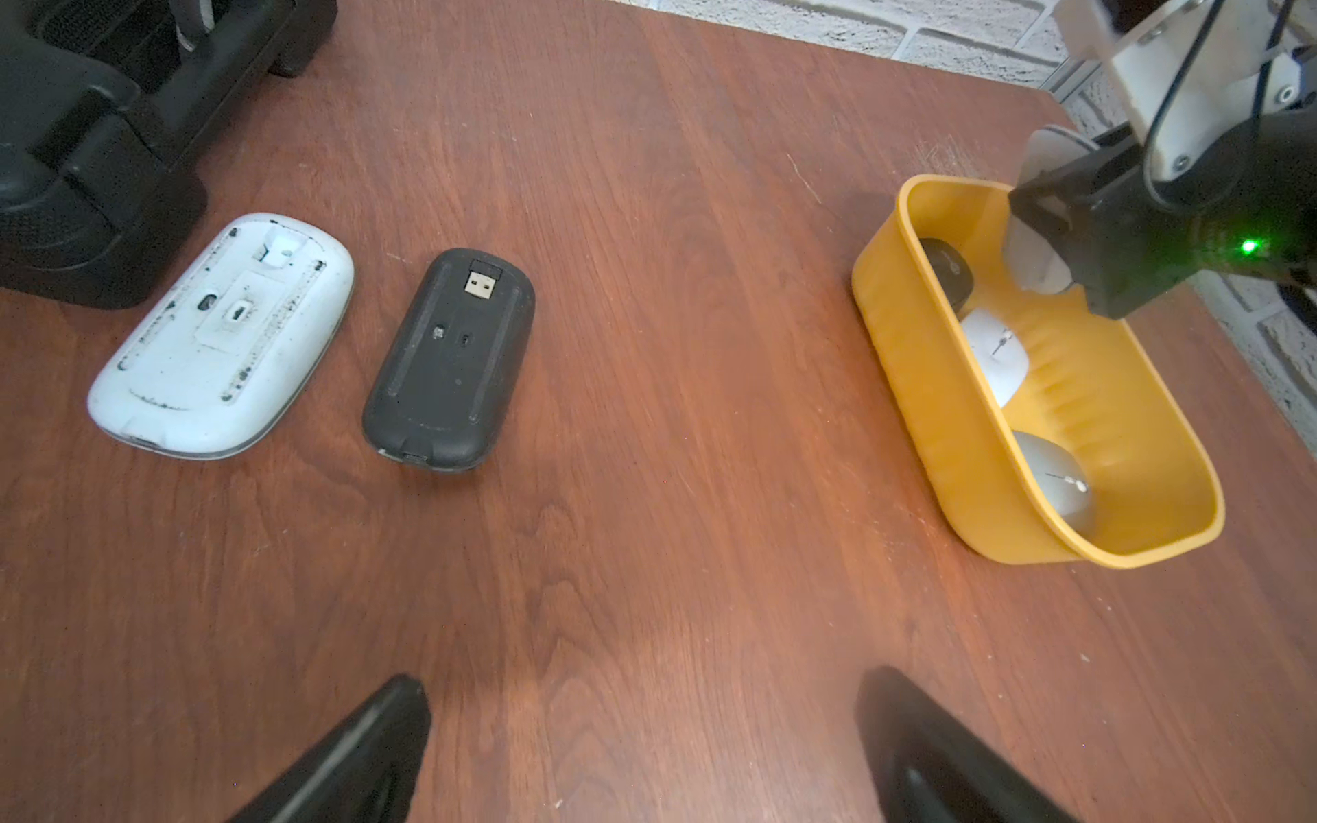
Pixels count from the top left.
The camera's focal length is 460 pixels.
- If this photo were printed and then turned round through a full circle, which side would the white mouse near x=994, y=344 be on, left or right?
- Right.
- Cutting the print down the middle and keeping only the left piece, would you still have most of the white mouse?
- No.
